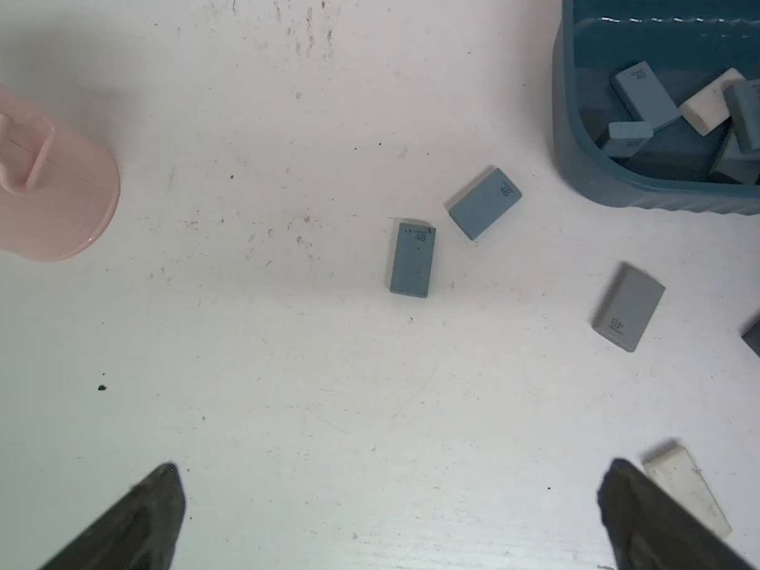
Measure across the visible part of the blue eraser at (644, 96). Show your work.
True size ~ 4.6 cm
Edge pixels: (625, 69), (665, 126)
Size in pixels = sqrt((665 - 625)**2 + (126 - 69)**2) = 70 px
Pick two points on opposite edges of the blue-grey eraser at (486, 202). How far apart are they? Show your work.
True size ~ 4.5 cm
Edge pixels: (459, 226), (510, 181)
Size in pixels = sqrt((510 - 459)**2 + (226 - 181)**2) = 68 px
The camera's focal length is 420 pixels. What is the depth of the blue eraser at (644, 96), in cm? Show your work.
Distance from the camera = focal length * true size / size in pixels = 420 * 4.6 / 70 = 27.6 cm
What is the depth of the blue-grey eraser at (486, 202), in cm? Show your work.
Distance from the camera = focal length * true size / size in pixels = 420 * 4.5 / 68 = 27.8 cm
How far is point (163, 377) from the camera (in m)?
0.279
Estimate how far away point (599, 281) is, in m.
0.275
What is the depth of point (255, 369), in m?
0.277
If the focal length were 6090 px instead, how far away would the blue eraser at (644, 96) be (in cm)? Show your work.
Distance from the camera = focal length * true size / size in pixels = 6090 * 4.6 / 70 = 400.2 cm
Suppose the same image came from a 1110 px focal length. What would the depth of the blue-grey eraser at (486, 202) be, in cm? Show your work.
Distance from the camera = focal length * true size / size in pixels = 1110 * 4.5 / 68 = 73.5 cm
